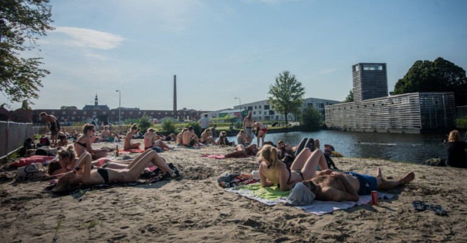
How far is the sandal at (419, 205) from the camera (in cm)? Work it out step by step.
Edge pixels: (412, 205), (427, 205)
Physical size ≈ 22.1 cm
Size in pixels = 427 - 412 = 15 px
Focal length ≈ 270 px
Distance = focal length * physical size / size in pixels = 270 * 22.1 / 15 = 397.8 cm
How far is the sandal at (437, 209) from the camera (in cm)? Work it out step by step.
Edge pixels: (428, 207), (446, 212)
Physical size ≈ 27.9 cm
Size in pixels = sqrt((446 - 428)^2 + (212 - 207)^2) = 19 px
Distance = focal length * physical size / size in pixels = 270 * 27.9 / 19 = 396.5 cm
